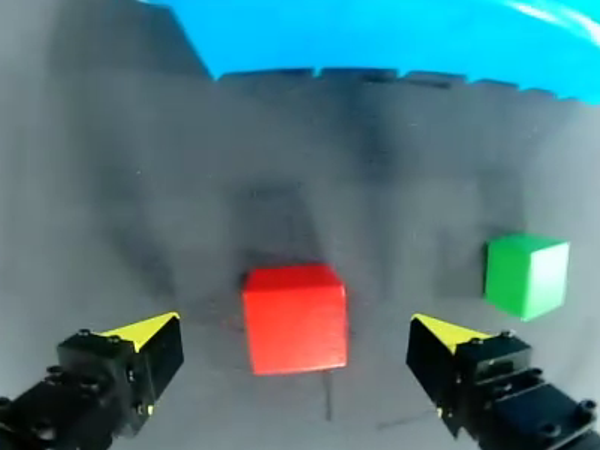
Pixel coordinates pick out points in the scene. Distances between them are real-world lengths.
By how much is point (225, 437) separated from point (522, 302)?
142 mm

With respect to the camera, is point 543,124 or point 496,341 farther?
point 543,124

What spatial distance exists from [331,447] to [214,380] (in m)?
0.070

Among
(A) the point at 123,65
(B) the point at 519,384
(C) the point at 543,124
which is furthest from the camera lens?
(C) the point at 543,124

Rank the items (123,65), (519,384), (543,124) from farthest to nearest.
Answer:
(543,124) > (123,65) > (519,384)

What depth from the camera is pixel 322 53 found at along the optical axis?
89mm

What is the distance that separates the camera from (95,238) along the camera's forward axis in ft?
0.341

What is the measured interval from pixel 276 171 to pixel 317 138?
1.9 centimetres

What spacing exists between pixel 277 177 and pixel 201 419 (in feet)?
0.365

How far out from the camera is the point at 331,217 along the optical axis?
113mm

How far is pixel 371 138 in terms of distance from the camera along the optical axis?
0.112m

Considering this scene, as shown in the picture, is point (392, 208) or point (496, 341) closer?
point (496, 341)

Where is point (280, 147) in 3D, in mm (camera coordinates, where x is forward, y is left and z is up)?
(108, 7, 27)

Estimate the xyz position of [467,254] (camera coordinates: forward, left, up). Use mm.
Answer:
(123, -72, -14)

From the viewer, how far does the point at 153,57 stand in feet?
0.329

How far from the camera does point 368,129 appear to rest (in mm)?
111

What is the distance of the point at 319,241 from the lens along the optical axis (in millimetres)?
114

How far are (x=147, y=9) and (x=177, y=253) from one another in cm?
10.3

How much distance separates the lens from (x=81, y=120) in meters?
0.098

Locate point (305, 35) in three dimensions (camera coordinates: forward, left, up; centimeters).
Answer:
(7.4, -0.2, 5.1)

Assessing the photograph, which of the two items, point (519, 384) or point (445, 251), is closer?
point (519, 384)

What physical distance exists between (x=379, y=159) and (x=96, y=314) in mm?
130

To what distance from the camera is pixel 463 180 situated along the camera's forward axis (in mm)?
118
